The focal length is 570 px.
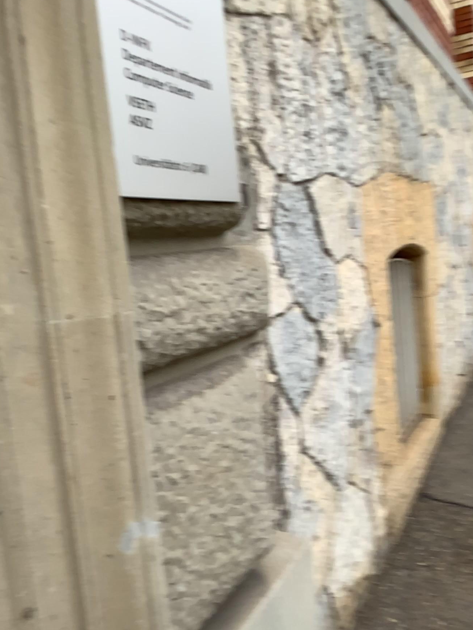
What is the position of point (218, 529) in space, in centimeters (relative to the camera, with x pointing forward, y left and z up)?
(110, 3, -41)

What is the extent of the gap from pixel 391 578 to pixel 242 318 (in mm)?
1532

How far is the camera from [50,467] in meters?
0.71

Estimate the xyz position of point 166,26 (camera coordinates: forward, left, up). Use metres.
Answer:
(0.97, 0.12, 0.50)

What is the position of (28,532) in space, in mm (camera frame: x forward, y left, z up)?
(680, 246, -258)

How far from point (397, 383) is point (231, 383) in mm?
1632

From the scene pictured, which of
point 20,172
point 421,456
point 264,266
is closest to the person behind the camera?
point 20,172

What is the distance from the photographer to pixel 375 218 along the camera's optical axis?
7.89 feet

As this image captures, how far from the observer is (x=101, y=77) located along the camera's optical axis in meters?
0.73

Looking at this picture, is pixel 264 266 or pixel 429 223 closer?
pixel 264 266

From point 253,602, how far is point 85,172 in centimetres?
96

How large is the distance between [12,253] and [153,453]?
0.44 metres

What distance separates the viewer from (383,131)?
2.53 metres

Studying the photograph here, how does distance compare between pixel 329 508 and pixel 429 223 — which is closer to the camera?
pixel 329 508

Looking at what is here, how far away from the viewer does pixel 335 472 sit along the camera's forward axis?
6.27ft

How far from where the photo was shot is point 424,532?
99.1 inches

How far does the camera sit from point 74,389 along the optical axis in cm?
72

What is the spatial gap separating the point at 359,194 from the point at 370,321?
509 millimetres

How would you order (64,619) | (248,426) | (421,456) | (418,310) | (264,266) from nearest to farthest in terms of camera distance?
(64,619) → (248,426) → (264,266) → (421,456) → (418,310)

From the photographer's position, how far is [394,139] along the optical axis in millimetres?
2686

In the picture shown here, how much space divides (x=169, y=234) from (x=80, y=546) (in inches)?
23.3

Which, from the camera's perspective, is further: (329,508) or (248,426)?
(329,508)

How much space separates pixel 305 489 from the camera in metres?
1.69
